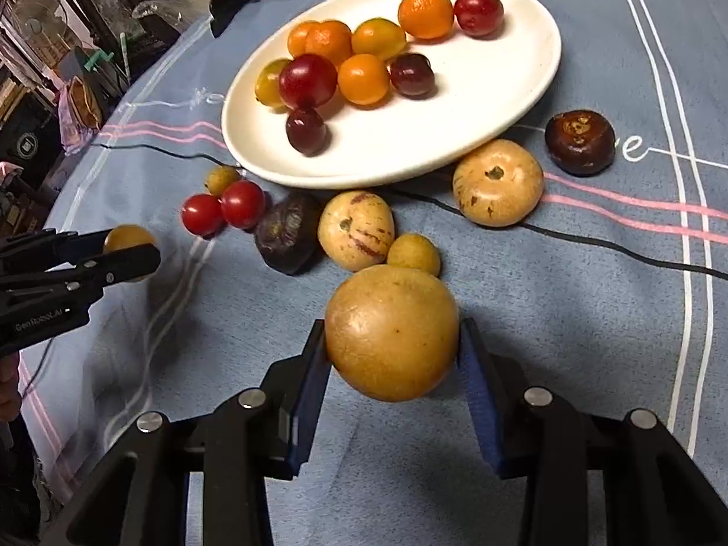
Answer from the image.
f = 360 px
> Looking at a transparency of this image from the side where it reads correctly, is the dark fruit at (580, 137) to the right or left? Answer in JSON.
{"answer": "right"}
> If the goal is to get the dark fruit at (580, 137) nearer the photo's vertical midline, should I tap its left or right side? Answer in JSON.
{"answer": "right"}
> If the dark fruit at (580, 137) is ranked as more distant from the camera than the bigger round tan fruit at (390, 319), is that ranking wrong or correct? Answer in JSON.
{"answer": "correct"}
> Would a depth camera at this viewpoint give the dark fruit at (580, 137) a lesser depth reading than the bigger round tan fruit at (390, 319)? Answer in JSON.
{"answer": "no"}
